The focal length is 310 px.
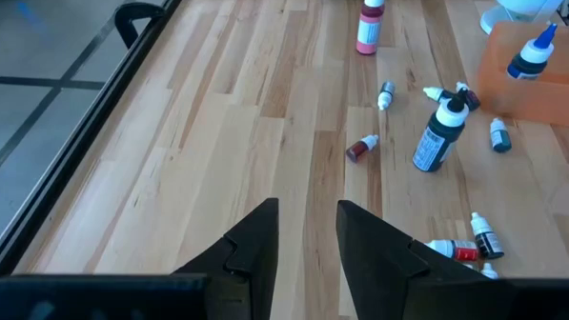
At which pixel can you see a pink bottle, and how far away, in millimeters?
(369, 27), 471 millimeters

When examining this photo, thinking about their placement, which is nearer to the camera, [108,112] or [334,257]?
[334,257]

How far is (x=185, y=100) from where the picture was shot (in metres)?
0.48

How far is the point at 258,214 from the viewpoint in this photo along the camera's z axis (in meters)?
0.09

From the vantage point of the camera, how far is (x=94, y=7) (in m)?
2.33

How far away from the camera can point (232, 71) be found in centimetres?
51.0

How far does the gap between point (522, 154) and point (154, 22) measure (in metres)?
0.64

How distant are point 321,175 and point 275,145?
7.7 cm

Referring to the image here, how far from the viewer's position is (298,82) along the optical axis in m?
0.48

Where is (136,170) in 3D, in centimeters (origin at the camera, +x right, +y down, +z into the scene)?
(-19.6, 1.3, 40.8)

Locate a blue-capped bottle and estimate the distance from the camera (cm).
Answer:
[533,56], 34.7 cm

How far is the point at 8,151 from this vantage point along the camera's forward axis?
153.1cm

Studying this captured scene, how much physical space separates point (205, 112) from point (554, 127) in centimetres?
47.3

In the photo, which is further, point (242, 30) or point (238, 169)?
point (242, 30)

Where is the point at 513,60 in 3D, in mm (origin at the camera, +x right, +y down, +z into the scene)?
(275, -120, 368)

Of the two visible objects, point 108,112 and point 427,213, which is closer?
point 427,213

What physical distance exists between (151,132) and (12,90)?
200.6 cm

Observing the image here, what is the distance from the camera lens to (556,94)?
1.201 feet

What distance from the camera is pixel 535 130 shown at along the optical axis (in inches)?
15.59
